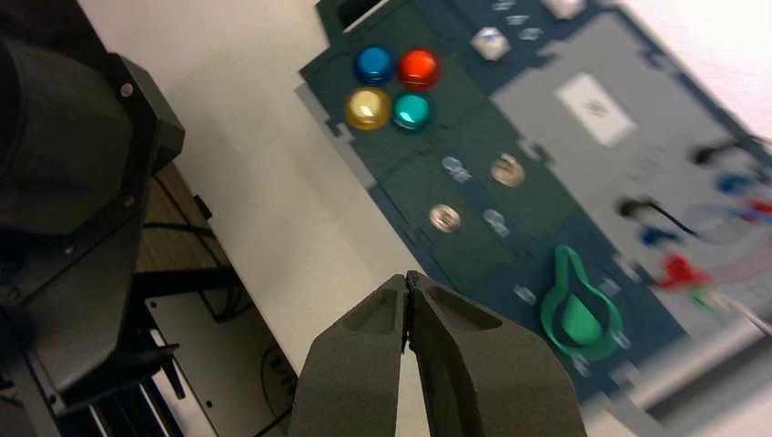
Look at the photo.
Query: What's the distance to the yellow button from the camera position (metres)? Digits only.
Result: 0.281
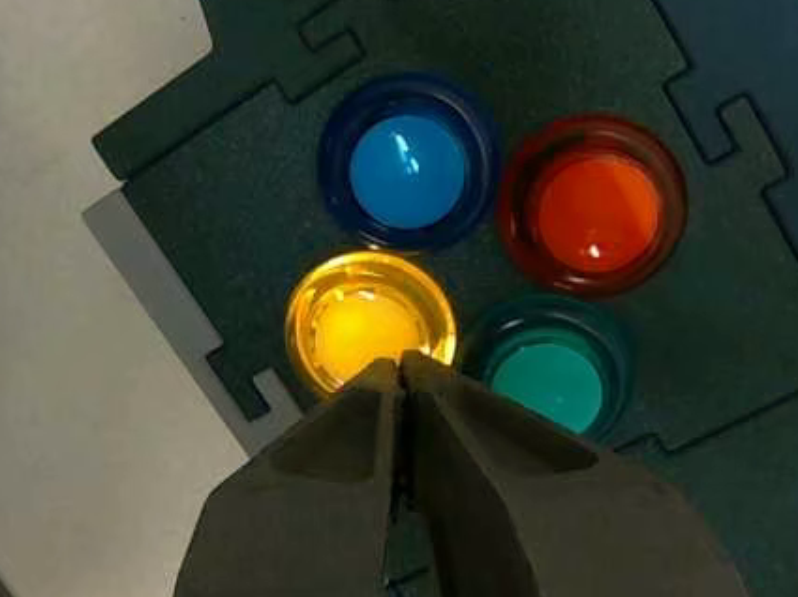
Query: What's the distance to the lit yellow button at pixel (367, 318) from the camera position (metres)? Digits only.
Result: 0.148
